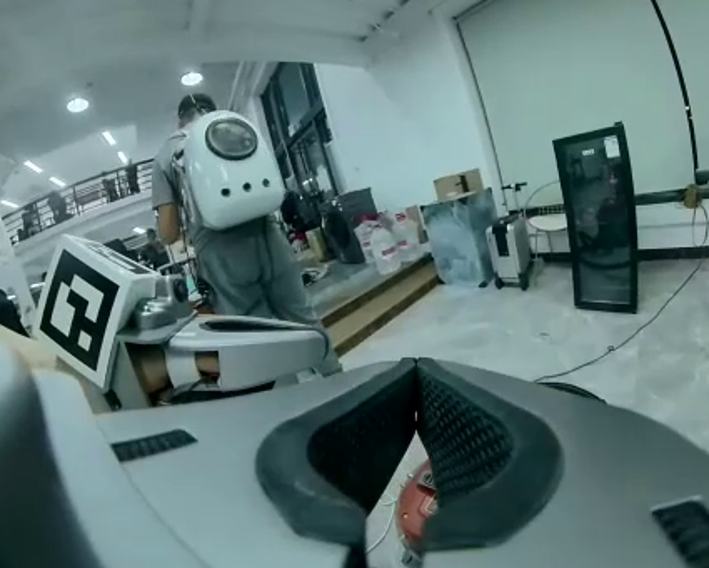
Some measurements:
What's the distance to the spot at pixel column 406, row 20 from the camera position? Tell me briefly. Answer: I'd estimate 5.7 ft.
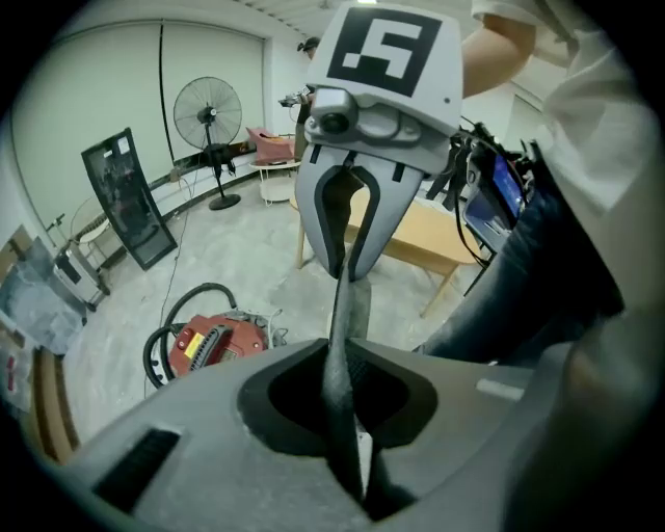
What's the distance to the spot at pixel column 248, row 195 from the camera position? Tell me briefly. Answer: I'd estimate 6.1 ft.
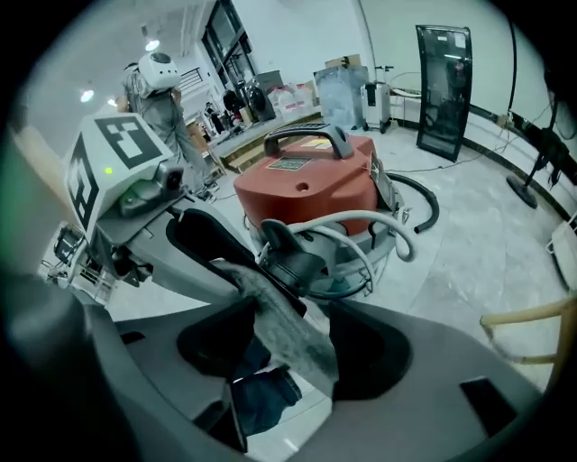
What's the distance to the spot at pixel column 326, row 264 from the camera position? Tell me briefly. Answer: I'd estimate 0.5 ft.
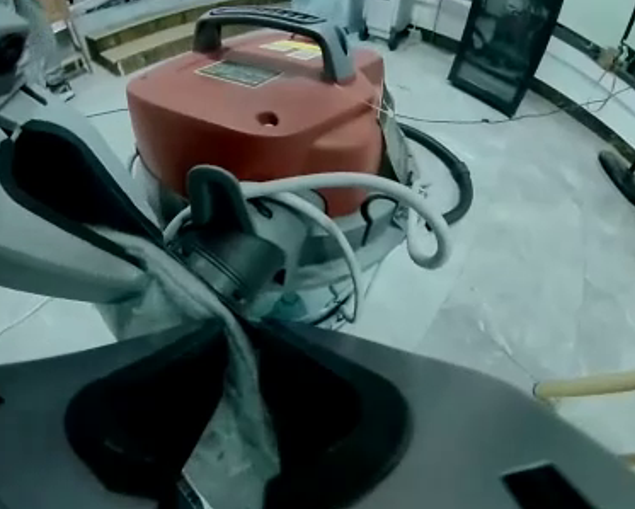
What's the distance to the white hose at column 380, row 184 from the camera position? Tell me briefly. Answer: I'd estimate 0.4 ft.
